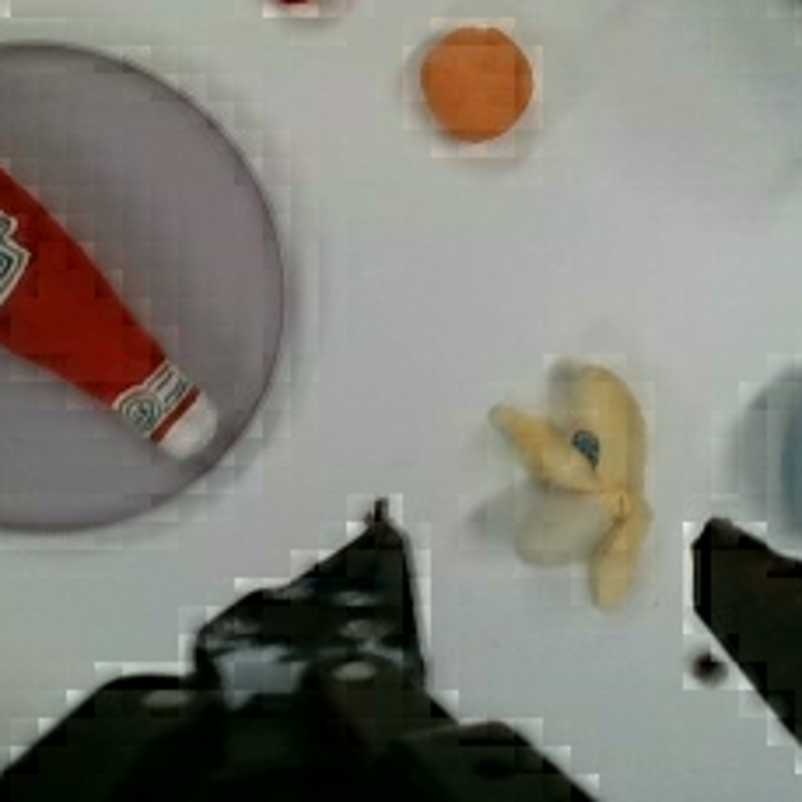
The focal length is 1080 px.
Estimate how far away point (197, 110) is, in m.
0.57
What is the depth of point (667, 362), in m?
0.58
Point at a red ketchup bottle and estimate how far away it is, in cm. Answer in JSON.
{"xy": [12, 285], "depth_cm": 52.6}
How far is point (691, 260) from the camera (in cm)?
58.3
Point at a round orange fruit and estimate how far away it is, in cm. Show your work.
Pixel: (478, 82)
Opposite edges: (478, 26), (478, 141)
Size in pixels = 141 - 26 = 115 px
Physical size ≈ 6.1 cm
Distance = focal length * physical size / size in pixels = 1080 * 6.1 / 115 = 57.3 cm
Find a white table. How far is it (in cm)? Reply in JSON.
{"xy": [677, 260], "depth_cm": 58.3}
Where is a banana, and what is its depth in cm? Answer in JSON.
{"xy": [579, 478], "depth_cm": 57.1}
